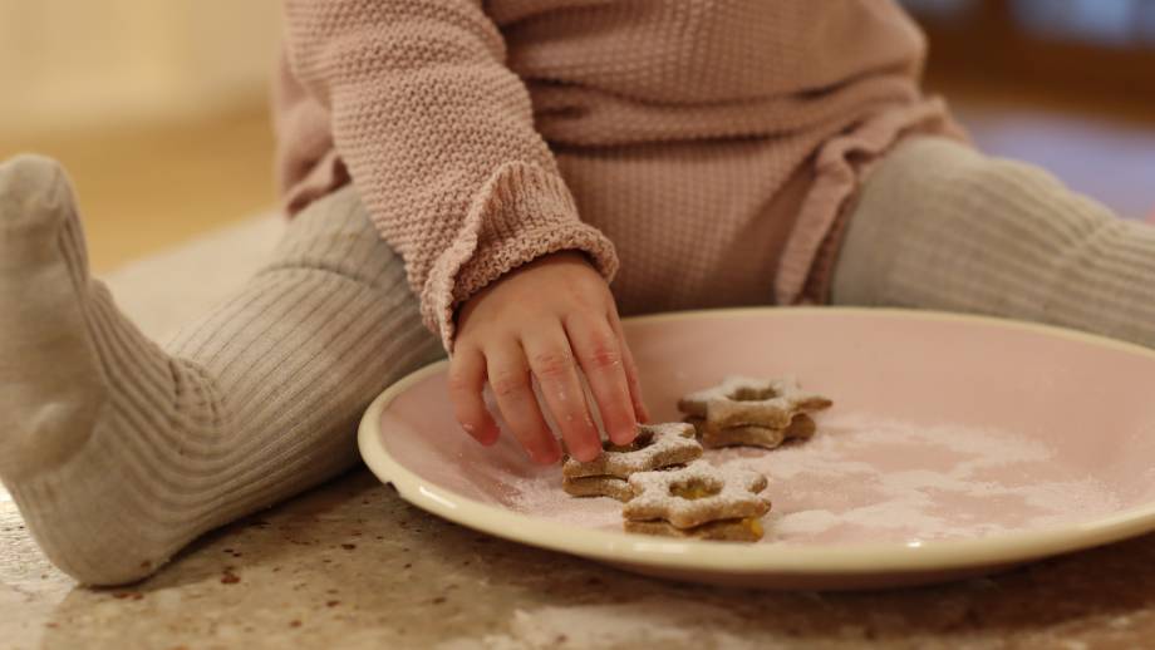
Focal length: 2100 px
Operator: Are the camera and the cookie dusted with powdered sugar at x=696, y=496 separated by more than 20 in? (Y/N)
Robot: Y
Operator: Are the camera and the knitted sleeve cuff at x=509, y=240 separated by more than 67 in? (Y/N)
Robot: N
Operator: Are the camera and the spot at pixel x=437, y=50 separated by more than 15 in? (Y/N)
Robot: Y
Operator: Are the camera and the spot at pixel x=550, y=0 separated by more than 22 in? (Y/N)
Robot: Y
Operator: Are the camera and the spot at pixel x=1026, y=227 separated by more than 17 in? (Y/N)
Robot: Y
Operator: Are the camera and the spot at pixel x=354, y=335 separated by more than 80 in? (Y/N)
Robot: N
